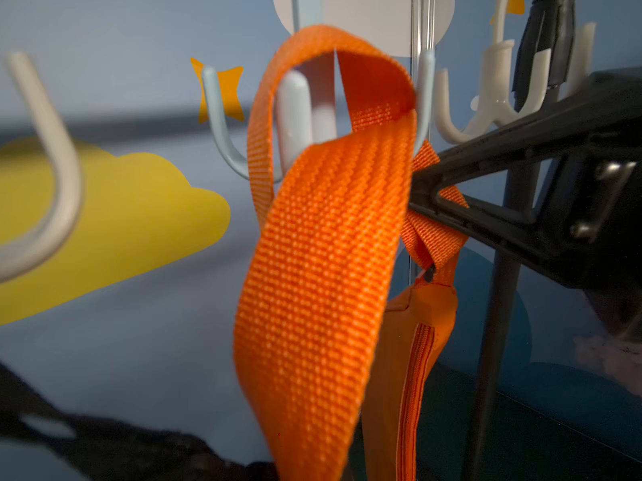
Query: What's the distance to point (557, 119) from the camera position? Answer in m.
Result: 0.089 m
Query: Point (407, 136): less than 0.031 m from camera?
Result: no
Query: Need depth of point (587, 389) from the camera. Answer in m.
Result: 0.534 m
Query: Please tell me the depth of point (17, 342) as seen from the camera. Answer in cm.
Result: 21.7 cm
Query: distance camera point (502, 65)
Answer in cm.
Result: 14.9 cm
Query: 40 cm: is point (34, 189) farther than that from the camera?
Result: no
